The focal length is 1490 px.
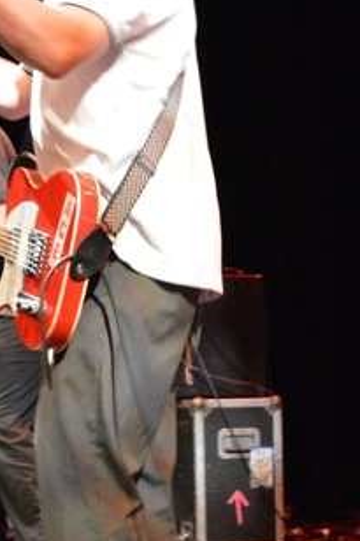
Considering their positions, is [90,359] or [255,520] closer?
[90,359]

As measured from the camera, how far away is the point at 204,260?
2768mm

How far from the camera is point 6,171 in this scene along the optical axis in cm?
494

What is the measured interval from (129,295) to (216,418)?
4264mm

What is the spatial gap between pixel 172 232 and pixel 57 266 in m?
0.23

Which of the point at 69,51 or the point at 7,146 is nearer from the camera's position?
the point at 69,51

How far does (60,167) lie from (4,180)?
2143mm

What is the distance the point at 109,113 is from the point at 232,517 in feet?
14.2

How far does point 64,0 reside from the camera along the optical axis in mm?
2703

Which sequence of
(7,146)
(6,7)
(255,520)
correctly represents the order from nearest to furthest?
(6,7) → (7,146) → (255,520)

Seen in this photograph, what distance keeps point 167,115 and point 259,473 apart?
4387mm

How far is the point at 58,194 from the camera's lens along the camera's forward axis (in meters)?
2.71

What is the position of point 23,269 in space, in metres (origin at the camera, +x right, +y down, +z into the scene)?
(-0.30, 0.00, 2.83)

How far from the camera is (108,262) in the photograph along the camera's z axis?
2.69 m

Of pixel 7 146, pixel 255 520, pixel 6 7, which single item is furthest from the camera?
pixel 255 520

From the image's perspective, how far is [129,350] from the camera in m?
2.66

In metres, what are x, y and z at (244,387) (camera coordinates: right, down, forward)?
(0.31, 0.55, 7.12)

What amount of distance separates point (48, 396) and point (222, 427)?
422 centimetres

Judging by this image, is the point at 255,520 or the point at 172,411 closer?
the point at 172,411

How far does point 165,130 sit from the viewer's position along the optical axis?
2.74m

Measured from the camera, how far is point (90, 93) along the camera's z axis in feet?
8.92

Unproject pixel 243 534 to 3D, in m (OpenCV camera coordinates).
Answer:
(0.28, 1.19, 6.79)

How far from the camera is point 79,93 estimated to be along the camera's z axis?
2.72 meters
